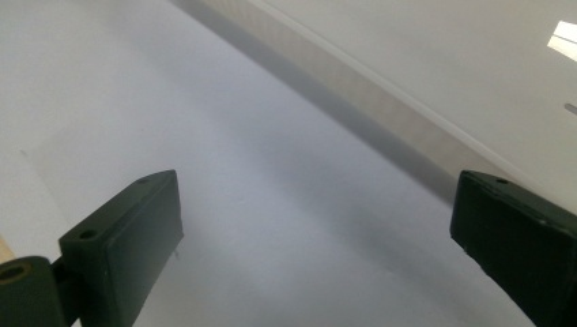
Tell me the distance from the viewpoint to the surface at (270, 102). Reply in plain English.
=> The surface at (270, 102) lies at roughly 17.4 cm from the camera.
What depth would a depth sensor at the camera report for the surface at (38, 286)? Reply in plain English.
=> The range from the camera to the surface at (38, 286) is 5.1 cm.
Compute the norm of the vector from the surface at (357, 292) to the surface at (270, 102). Reply in plain English.
=> From the surface at (357, 292) to the surface at (270, 102) it is 11.1 cm.
The surface at (357, 292) is how far from the camera? Reply in plain English.
=> The estimated depth of the surface at (357, 292) from the camera is 14.1 cm.
